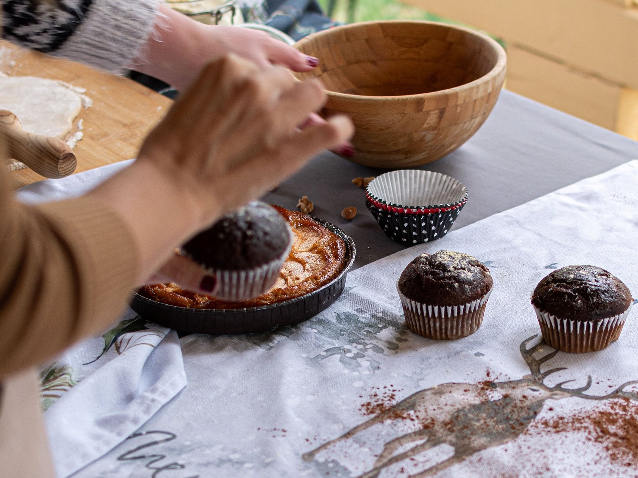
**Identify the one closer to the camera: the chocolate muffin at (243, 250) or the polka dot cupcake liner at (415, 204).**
the chocolate muffin

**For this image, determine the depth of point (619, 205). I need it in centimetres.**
106.8 cm

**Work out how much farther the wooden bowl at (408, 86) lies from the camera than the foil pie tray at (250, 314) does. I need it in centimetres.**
26.7 cm

